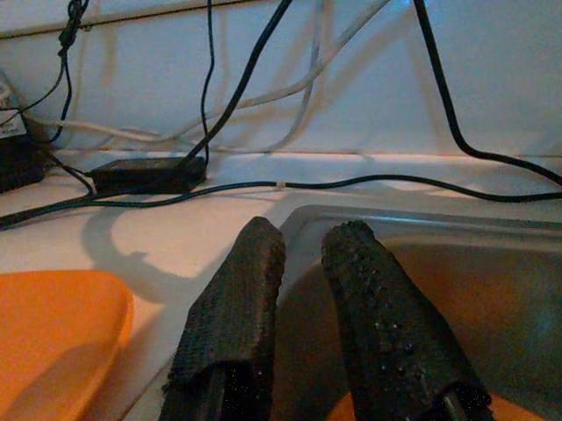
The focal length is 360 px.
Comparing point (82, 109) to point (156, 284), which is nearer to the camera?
point (156, 284)

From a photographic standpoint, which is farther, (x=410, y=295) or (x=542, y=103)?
(x=542, y=103)

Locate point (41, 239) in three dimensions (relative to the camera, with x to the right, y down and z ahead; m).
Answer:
(-0.223, 0.031, 0.326)

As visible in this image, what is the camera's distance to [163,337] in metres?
0.187

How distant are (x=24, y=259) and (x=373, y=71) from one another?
0.347 metres

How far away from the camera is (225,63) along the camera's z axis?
0.367 m

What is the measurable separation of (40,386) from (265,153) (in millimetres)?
299

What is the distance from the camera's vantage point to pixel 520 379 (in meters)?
0.289

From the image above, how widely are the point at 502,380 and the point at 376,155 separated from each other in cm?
22.9

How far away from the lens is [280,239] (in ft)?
0.315

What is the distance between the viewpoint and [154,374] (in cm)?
16.4

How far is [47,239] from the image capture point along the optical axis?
1.067ft

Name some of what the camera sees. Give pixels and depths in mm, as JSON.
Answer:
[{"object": "pale wall", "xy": [370, 79], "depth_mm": 330}]

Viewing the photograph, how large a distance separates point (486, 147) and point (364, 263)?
1.000 ft

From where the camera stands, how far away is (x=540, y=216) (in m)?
0.291

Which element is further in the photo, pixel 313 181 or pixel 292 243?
pixel 313 181

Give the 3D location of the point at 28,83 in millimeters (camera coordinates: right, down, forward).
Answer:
(-354, -173, 492)

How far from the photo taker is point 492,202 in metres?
0.319
